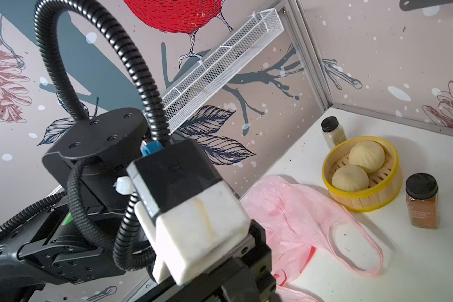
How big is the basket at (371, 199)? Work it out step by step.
Real size ≈ 17.0 cm
Opposite edges: (354, 138), (368, 211)
Size in the image = sqrt((368 - 354)^2 + (211 - 138)^2) = 74 px
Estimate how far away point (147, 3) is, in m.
0.526
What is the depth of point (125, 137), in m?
0.154
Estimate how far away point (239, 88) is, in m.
0.702
